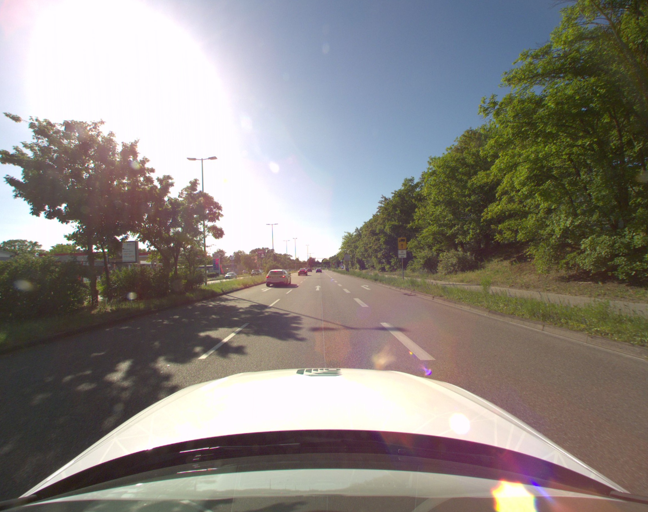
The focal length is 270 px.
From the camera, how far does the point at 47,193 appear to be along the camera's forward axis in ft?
24.5

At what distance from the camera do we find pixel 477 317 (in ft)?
26.1

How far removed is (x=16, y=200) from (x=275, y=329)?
933cm

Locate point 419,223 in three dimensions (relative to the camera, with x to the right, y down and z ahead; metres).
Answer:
(9.92, -3.27, 28.62)

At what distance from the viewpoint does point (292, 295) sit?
1533cm

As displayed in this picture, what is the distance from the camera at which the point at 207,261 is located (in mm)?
18319

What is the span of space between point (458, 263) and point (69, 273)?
23039 millimetres

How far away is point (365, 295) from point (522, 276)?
8.31 meters

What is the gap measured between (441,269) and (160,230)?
2067 cm

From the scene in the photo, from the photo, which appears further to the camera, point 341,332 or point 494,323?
point 494,323

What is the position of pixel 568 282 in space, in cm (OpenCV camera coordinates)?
(1037, 113, 1178)

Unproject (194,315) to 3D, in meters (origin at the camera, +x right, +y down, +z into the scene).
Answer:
(-4.40, 2.01, 8.97)

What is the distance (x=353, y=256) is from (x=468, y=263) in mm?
49434

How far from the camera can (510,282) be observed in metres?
14.1

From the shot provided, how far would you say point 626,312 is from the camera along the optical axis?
19.9ft

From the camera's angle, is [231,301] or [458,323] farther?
[231,301]

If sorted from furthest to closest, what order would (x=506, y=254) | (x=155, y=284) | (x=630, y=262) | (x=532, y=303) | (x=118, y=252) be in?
(x=506, y=254)
(x=155, y=284)
(x=118, y=252)
(x=630, y=262)
(x=532, y=303)

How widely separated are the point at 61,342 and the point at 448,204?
2332 cm

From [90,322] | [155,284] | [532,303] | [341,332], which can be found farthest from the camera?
[155,284]

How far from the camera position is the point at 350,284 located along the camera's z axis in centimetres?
2488

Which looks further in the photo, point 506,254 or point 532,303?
point 506,254

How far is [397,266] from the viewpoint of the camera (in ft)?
121

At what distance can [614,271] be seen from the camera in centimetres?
960
